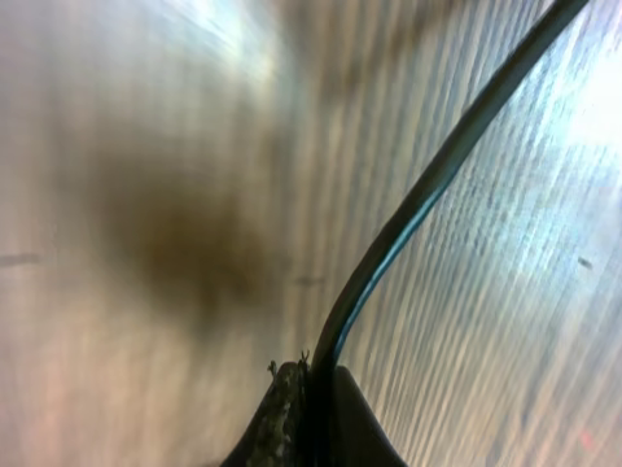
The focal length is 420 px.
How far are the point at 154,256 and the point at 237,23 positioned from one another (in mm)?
63

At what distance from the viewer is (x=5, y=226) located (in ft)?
0.370

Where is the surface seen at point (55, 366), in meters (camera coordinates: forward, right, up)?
(0.134, -0.080, -0.042)

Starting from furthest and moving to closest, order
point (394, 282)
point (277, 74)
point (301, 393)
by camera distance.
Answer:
1. point (394, 282)
2. point (277, 74)
3. point (301, 393)

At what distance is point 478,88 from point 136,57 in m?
0.079

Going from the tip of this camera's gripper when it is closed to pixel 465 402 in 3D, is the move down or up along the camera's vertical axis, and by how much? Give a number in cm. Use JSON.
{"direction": "down", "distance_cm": 2.3}

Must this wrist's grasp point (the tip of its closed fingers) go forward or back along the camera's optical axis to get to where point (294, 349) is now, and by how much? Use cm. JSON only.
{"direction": "forward", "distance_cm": 3.6}

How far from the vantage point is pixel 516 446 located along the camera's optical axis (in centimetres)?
15.1

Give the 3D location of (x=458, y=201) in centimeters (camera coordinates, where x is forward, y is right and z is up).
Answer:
(11.0, 3.9, 0.8)

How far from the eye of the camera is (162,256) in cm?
11.7

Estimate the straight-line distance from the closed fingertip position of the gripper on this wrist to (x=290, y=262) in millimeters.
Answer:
36

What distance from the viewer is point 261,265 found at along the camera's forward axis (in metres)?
0.118

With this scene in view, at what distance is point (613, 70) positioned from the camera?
0.315 feet

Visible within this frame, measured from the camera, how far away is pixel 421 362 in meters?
0.134

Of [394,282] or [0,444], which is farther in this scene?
[0,444]

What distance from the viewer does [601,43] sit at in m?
0.093

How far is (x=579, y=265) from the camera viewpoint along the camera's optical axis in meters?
0.118

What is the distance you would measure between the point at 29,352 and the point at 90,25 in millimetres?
98

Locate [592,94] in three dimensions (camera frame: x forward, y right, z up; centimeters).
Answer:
(9.8, 6.8, 3.4)

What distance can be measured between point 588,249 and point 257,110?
0.325 feet

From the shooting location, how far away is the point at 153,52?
95mm

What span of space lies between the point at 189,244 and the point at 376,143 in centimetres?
5.6

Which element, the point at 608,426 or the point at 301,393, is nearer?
the point at 301,393

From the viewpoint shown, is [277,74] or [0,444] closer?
[277,74]

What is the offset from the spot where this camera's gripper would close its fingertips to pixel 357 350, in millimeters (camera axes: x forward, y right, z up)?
(36, 11, -2)

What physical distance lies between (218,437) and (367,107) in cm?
12.1

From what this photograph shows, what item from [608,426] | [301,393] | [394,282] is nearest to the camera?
[301,393]
